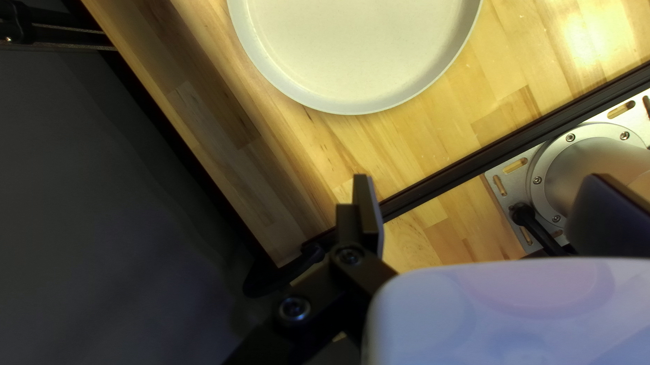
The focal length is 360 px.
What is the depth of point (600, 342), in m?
0.062
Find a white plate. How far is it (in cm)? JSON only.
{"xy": [350, 55], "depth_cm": 38.2}
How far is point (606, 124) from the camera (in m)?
0.379
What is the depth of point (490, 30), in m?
0.370
